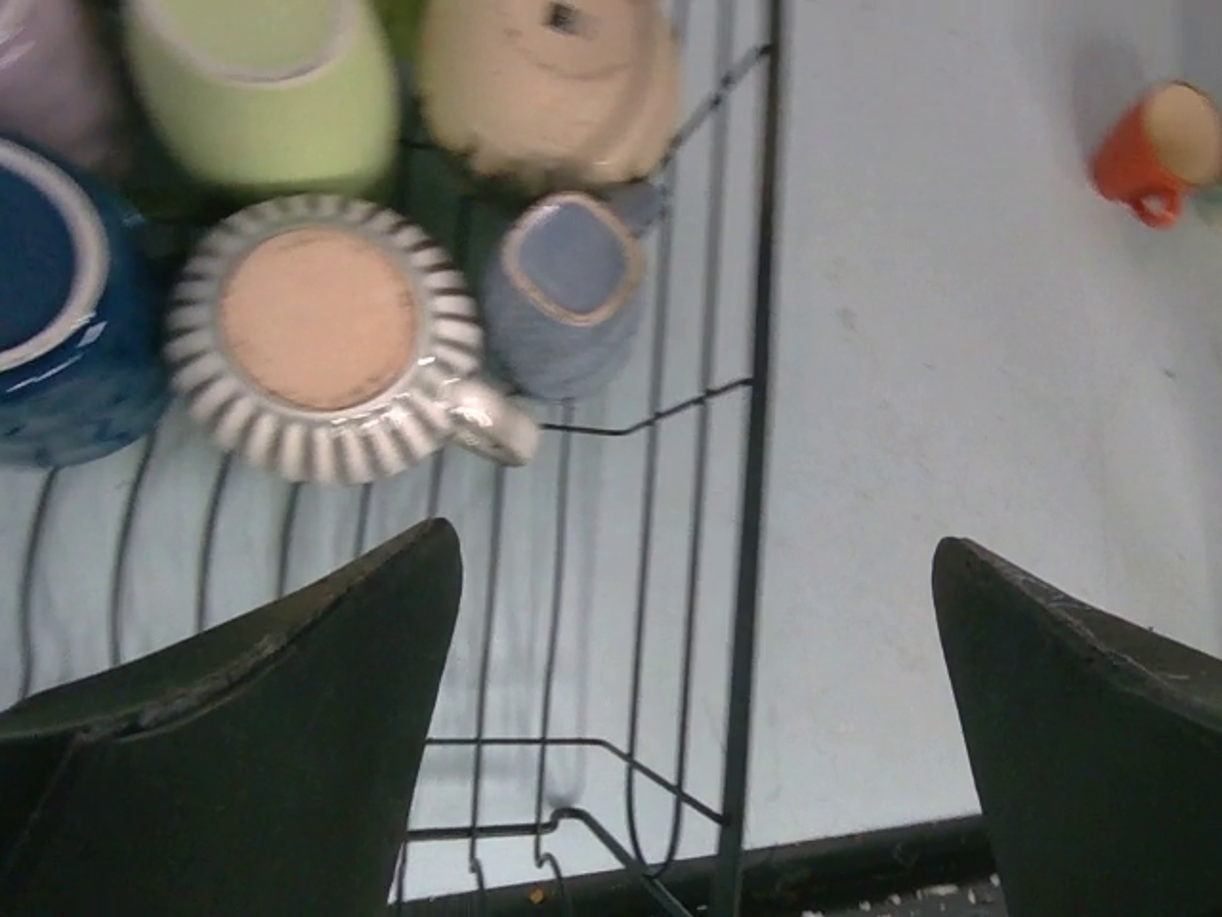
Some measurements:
Moving the orange cup at 1159,153 and the grey-blue cup at 564,300 only sideways so that one eclipses the other as seen from the camera, which does the eclipsing, the grey-blue cup at 564,300 or the orange cup at 1159,153?
1) the grey-blue cup
2) the orange cup
1)
With only the camera's flash lighting them and equally reflective surfaces, which should I tell someone will look dimmer, the orange cup at 1159,153 or the grey-blue cup at 564,300?
1) the orange cup
2) the grey-blue cup
1)
Which is nearer the right edge of the frame, the orange cup at 1159,153 or the grey-blue cup at 564,300?
1) the orange cup
2) the grey-blue cup
1)
Scanning the photo from top to bottom, do you reach the orange cup at 1159,153 after the dark blue cup at 25,300?
1) yes
2) no
2)
To tow the dark blue cup at 25,300 closer to the centre of the photo, which side of it should the rope be tied to, left or right?
1) left
2) right
2)
If I put my fingers on the right side of the grey-blue cup at 564,300, from the camera's view, are they between the grey-blue cup at 564,300 and the dark blue cup at 25,300?
1) no
2) yes
1)
